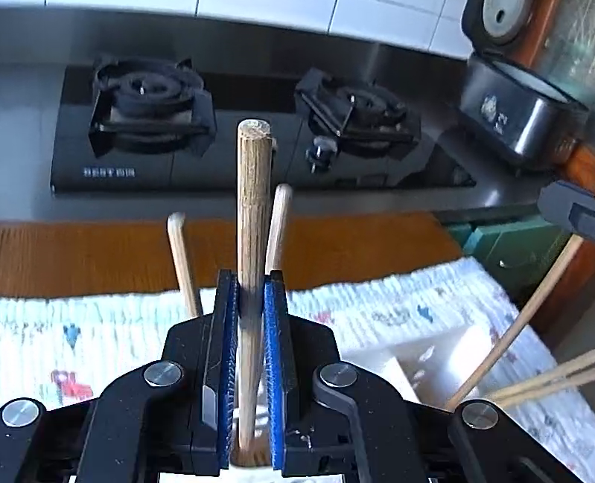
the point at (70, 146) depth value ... 59.5 centimetres
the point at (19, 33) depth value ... 73.0 centimetres
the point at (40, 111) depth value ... 64.8 centimetres
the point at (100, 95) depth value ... 63.7 centimetres
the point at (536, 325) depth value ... 115.4 centimetres
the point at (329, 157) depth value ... 76.4 centimetres
